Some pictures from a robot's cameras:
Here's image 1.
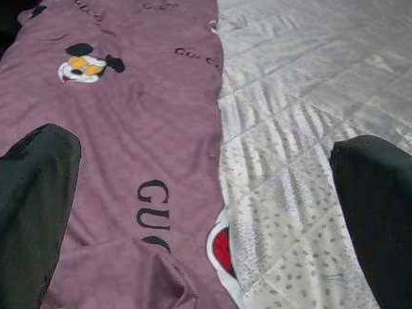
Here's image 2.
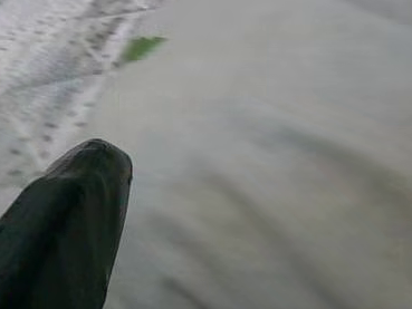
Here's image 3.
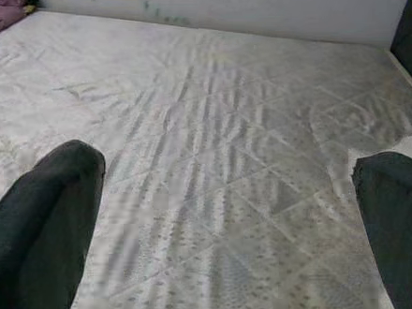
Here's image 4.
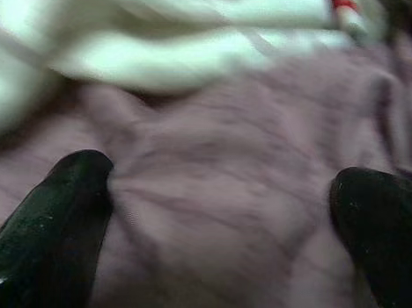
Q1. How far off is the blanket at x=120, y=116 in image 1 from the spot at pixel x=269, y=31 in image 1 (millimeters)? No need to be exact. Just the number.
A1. 554

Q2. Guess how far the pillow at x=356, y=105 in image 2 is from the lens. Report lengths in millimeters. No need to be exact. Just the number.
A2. 169

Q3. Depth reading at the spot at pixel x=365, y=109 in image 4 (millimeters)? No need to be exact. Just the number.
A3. 102

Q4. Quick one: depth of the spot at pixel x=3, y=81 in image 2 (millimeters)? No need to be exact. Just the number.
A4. 407

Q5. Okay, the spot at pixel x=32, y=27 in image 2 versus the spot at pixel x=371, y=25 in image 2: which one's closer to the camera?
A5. spot at pixel x=371, y=25 in image 2

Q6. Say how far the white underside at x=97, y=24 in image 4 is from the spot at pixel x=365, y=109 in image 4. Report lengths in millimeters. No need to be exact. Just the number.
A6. 77

